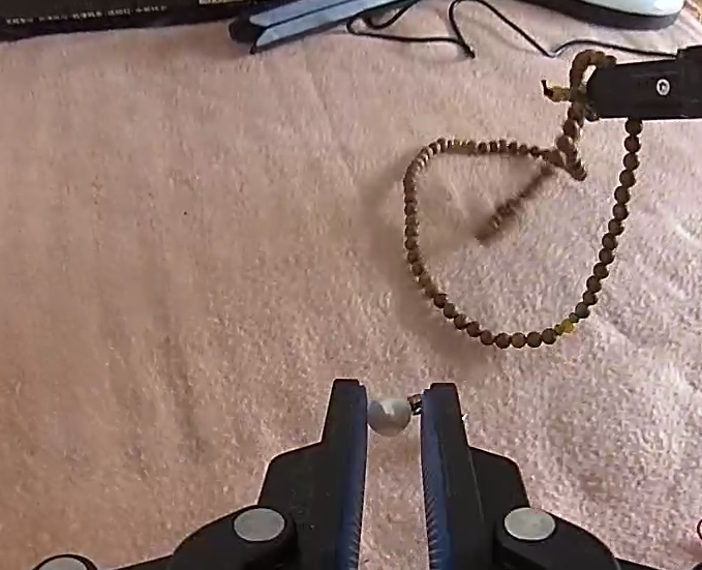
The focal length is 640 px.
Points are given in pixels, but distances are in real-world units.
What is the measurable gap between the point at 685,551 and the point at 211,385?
0.198 metres

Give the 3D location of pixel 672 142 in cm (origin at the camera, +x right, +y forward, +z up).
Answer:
(21.5, 38.1, 9.4)

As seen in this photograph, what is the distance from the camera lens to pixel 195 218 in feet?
0.933

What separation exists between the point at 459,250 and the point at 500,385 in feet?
0.234

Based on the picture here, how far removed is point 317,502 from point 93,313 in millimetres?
186

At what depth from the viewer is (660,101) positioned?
0.582 ft

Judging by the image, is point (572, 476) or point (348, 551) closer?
point (348, 551)

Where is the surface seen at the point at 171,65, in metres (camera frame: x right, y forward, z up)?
(-0.109, 0.355, 0.129)

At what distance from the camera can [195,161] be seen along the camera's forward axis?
1.008 ft

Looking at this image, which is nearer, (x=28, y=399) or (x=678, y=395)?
(x=28, y=399)

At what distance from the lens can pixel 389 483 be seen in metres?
0.221

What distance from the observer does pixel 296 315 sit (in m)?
0.261

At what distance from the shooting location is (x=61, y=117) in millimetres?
314

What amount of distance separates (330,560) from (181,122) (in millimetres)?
286

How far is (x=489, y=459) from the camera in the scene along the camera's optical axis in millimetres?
98

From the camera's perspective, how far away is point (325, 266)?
0.278 m

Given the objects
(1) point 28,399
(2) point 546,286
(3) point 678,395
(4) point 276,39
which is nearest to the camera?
(1) point 28,399

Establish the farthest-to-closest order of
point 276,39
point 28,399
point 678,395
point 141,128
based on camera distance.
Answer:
point 276,39
point 141,128
point 678,395
point 28,399

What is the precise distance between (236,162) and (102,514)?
182 millimetres

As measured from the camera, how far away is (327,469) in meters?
0.097

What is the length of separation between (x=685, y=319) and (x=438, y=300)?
12.9cm

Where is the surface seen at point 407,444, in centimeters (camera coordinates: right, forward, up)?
(2.1, 23.2, -6.0)

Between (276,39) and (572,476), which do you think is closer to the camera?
(572,476)
